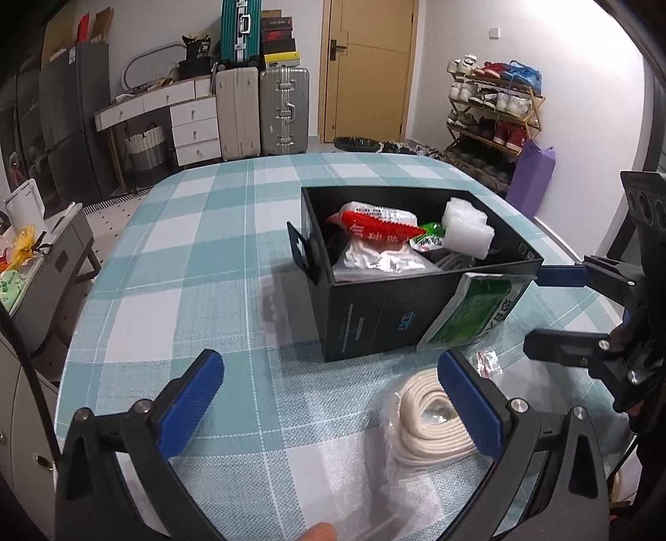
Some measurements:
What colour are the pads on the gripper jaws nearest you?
Blue

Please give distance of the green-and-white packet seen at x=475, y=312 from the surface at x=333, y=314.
roughly 9.4 cm

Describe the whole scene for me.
A table with a checked cloth holds an open box of packets and a bagged coil of pale cord, with dark gripper jaws reaching in at the edges. Behind it are suitcases, a white dressing table with drawers, a closed door and a rack full of shoes. A fingertip is also visible at the bottom of the view.

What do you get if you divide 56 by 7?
Dividing 56 by 7 gives 8.

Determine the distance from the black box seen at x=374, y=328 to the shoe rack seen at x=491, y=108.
roughly 163.5 cm

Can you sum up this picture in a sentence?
An open box filled with packets and other small items sits on a checked tablecloth, with gripper jaws around the edges and a room behind.

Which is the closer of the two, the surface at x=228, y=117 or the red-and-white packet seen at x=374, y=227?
the red-and-white packet seen at x=374, y=227

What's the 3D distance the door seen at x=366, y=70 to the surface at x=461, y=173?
roughly 206.2 cm

